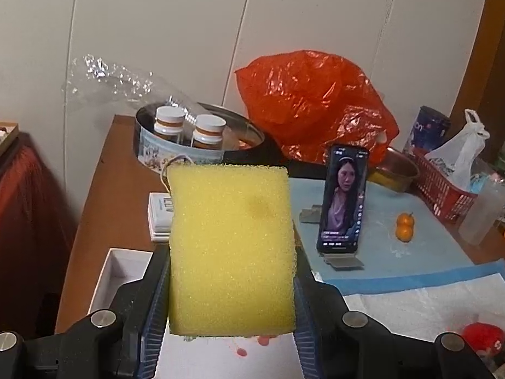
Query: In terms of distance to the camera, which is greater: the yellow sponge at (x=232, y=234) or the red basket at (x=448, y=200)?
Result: the red basket
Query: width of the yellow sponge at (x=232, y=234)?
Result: ~1.5 in
